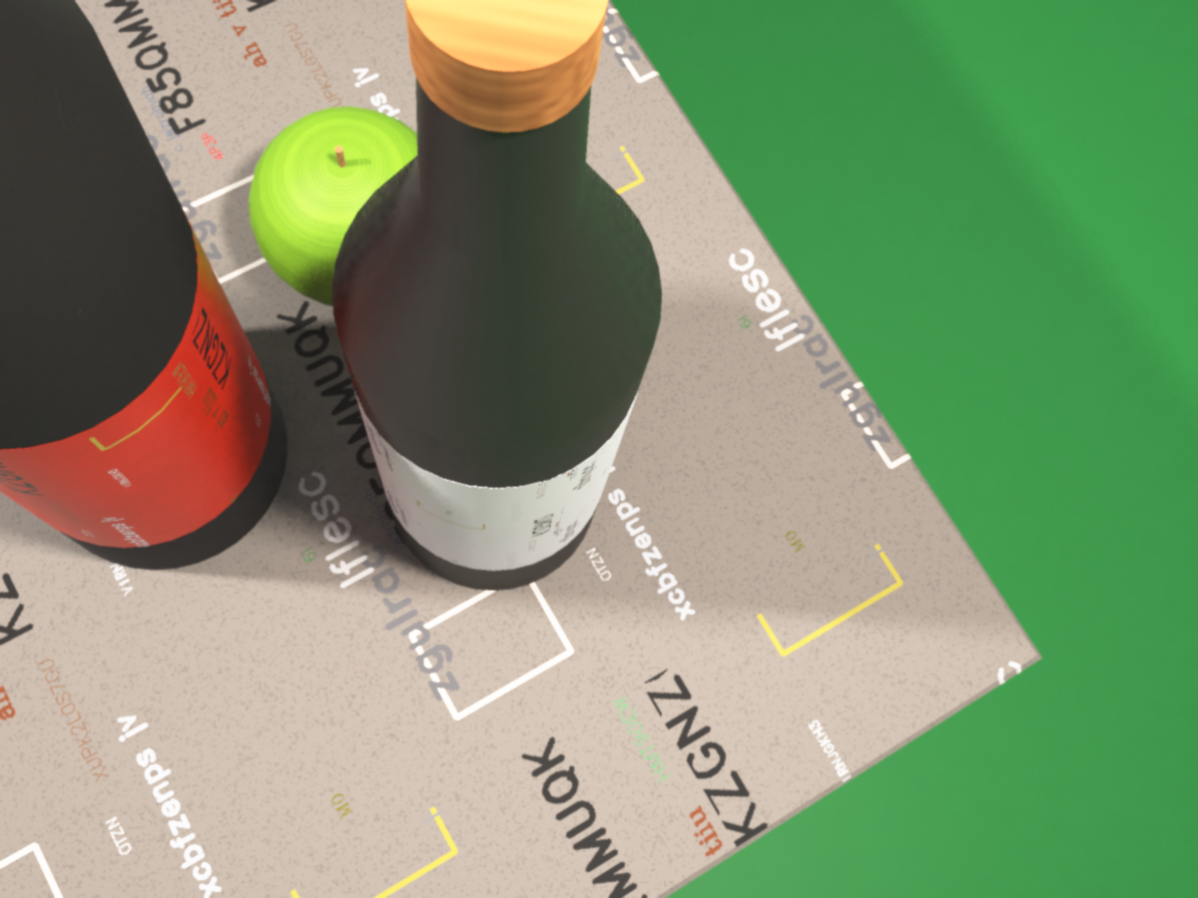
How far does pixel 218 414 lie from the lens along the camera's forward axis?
371 millimetres

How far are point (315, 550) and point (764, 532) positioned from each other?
164 mm

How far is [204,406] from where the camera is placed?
357mm

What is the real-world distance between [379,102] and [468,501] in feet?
0.789

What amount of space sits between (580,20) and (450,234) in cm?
6.3

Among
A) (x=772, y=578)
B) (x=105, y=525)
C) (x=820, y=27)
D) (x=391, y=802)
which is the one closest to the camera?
(x=105, y=525)

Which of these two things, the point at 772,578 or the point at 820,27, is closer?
the point at 772,578

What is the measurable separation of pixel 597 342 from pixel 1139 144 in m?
1.271

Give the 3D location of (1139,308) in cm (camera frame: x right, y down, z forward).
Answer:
(54.9, -14.2, 131.7)

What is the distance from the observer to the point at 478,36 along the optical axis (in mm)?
186

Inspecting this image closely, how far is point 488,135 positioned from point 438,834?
30.2 centimetres

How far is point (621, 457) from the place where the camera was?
48.5 cm

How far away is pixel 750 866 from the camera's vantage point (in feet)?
3.721

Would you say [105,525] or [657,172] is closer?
[105,525]

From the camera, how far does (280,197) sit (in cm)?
43.8

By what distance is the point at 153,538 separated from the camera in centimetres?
41.4

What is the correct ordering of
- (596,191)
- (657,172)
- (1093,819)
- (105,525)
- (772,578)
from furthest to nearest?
(1093,819) > (657,172) > (772,578) > (105,525) > (596,191)

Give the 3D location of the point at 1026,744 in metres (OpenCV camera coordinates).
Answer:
(0.391, 0.270, 1.184)

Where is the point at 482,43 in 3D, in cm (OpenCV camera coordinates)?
(-1.7, -5.8, 18.6)

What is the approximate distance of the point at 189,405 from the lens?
346mm

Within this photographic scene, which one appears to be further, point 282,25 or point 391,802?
point 282,25

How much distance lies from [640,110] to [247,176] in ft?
0.519

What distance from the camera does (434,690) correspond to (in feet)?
1.494
